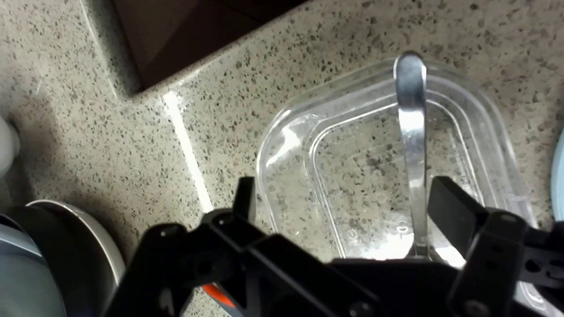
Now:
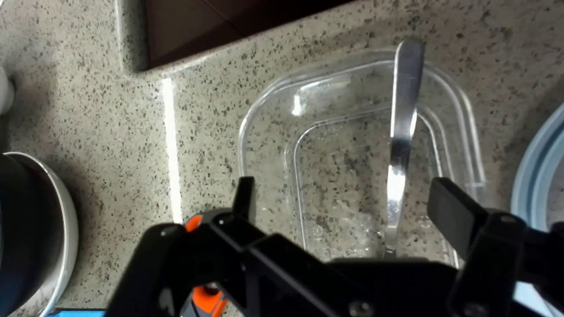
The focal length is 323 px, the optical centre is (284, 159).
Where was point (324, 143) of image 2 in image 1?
[342, 147]
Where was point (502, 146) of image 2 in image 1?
[536, 125]
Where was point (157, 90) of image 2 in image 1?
[157, 113]
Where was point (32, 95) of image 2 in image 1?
[36, 135]
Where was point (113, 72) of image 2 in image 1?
[108, 100]
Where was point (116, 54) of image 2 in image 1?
[106, 81]
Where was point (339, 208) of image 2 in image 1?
[369, 209]
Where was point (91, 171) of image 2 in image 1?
[117, 202]
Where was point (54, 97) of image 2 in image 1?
[58, 135]
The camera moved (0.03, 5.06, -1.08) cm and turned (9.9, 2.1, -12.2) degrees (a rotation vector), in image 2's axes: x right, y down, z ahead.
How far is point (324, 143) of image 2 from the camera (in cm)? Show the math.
In image 1: (342, 147)
Lens distortion: small
Corrected for the turn = (342, 147) rotated by (-9.9, -2.1, 12.2) degrees = (326, 214)
Shift in y = 214 − 143 = 71 px
Pixels from centre = 214 − 159 = 55 px
Depth = (focal length × move down − pixels from centre × move ahead) ÷ shift = (323 × 5.06 − 55 × (-1.08)) ÷ 71 = (1634.38 − (-59.4)) ÷ 71 = 1693.78 ÷ 71 = 23.9 cm
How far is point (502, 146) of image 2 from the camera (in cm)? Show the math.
In image 1: (536, 125)
Lens distortion: small
Corrected for the turn = (536, 125) rotated by (-9.9, -2.1, 12.2) degrees = (516, 233)
Shift in y = 233 − 146 = 87 px
Pixels from centre = 233 − 159 = 74 px
Depth = (focal length × move down − pixels from centre × move ahead) ÷ shift = (323 × 5.06 − 74 × (-1.08)) ÷ 87 = (1634.38 − (-79.92)) ÷ 87 = 1714.3 ÷ 87 = 19.7 cm
